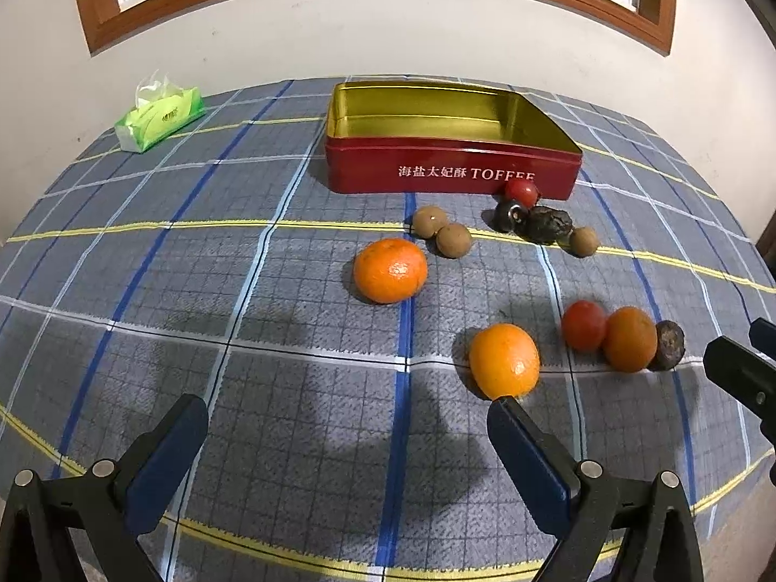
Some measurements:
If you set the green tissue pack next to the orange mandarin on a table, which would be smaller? the orange mandarin
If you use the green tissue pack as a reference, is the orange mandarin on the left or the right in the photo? right
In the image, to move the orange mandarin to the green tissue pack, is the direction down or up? up
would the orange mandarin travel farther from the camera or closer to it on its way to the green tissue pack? farther
